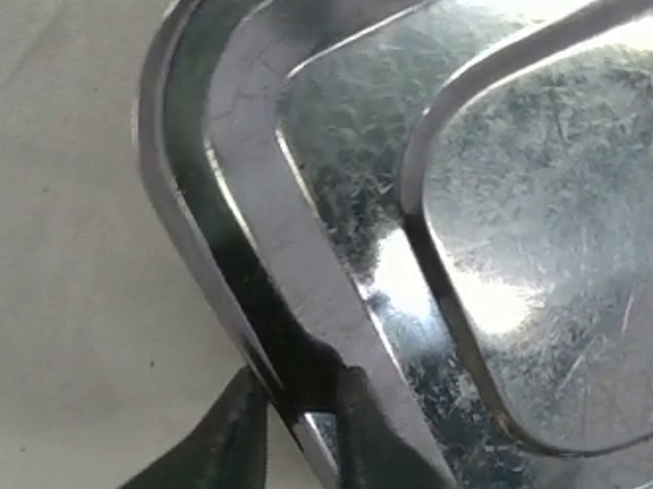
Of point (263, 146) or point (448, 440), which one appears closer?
point (263, 146)

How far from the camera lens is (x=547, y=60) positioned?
0.13 meters

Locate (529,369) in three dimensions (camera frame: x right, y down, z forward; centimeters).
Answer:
(3.9, 2.4, 14.7)

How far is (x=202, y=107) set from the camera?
0.12m

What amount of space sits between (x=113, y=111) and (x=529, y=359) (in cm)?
8.8

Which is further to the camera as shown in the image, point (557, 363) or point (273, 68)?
point (557, 363)

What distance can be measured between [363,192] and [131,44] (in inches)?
1.77

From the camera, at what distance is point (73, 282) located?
0.447ft

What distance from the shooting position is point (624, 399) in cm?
15.2

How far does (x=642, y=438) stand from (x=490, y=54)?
0.09 meters

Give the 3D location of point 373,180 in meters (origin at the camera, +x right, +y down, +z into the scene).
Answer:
(0.008, -0.011, 0.133)

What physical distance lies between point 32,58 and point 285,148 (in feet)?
0.14

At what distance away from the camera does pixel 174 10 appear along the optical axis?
0.12m

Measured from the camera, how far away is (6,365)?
141mm

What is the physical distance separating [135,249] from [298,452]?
5.2 cm

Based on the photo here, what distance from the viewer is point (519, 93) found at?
129 mm

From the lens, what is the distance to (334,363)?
0.473 feet

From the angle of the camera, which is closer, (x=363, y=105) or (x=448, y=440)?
(x=363, y=105)

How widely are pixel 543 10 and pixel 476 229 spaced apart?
39 mm

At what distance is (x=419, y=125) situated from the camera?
13.0 cm

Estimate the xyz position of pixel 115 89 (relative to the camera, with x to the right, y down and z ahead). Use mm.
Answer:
(-34, -25, 125)
